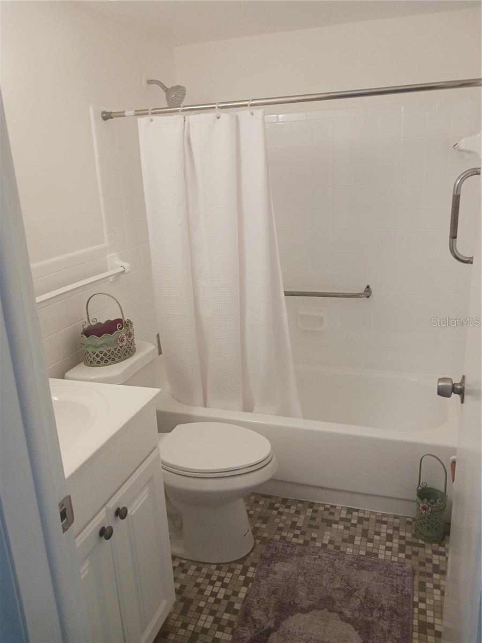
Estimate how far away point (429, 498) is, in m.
1.993
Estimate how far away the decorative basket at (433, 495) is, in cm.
205.1
